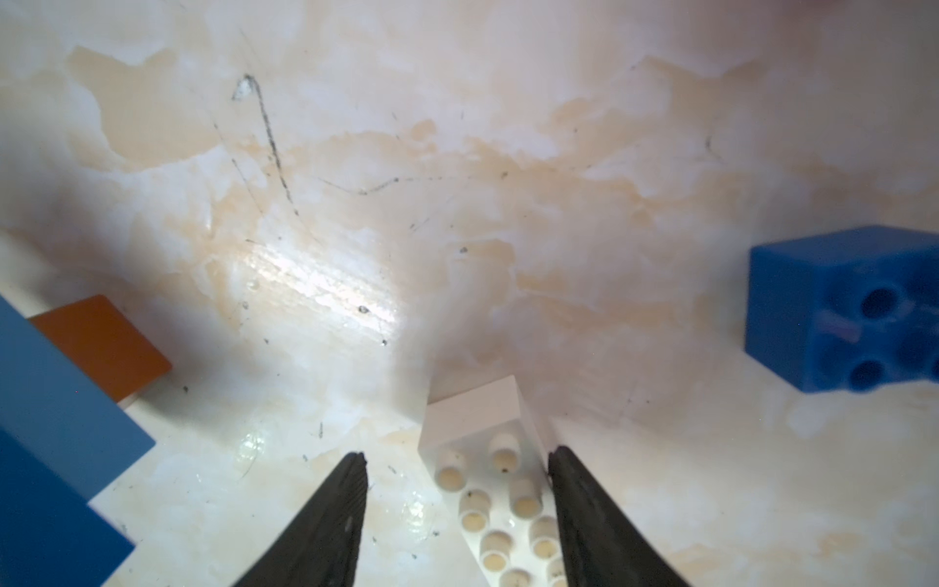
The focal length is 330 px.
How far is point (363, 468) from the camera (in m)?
0.104
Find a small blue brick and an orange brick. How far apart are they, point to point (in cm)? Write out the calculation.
Small blue brick: at (842, 304), depth ≈ 7.4 cm
Orange brick: at (86, 327), depth ≈ 10.3 cm
Difference across the image ≈ 20.4 cm
Depth difference = 10.3 - 7.4 = 2.9 cm
Total distance = √(difference across the image² + depth difference²) = √(20.4² + 2.9²) = 20.6 cm
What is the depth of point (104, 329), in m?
0.106
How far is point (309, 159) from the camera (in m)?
0.093
